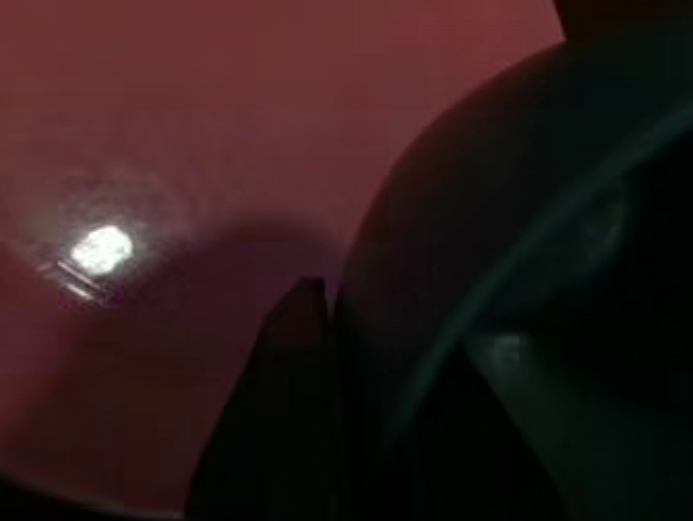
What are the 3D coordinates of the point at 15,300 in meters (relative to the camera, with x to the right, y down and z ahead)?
(-0.060, 0.007, 0.147)

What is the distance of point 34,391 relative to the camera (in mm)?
139

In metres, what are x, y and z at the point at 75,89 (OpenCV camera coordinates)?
(-0.056, -0.035, 0.165)

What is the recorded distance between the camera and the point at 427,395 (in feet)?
0.237

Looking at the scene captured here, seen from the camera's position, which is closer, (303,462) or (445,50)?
(303,462)

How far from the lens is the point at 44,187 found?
0.157 m

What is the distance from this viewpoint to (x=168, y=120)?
176 mm

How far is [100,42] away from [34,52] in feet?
0.049

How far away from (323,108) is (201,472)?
13.7 centimetres

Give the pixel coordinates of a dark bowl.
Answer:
(671, 333)

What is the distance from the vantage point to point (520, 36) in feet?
0.768

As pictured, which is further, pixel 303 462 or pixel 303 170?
pixel 303 170

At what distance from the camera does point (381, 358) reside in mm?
75

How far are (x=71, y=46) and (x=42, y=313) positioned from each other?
5.7 centimetres

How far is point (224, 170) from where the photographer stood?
0.591 ft

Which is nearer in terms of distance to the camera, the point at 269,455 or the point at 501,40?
the point at 269,455

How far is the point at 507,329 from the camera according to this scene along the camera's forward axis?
6.36 inches

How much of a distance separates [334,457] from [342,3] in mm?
164
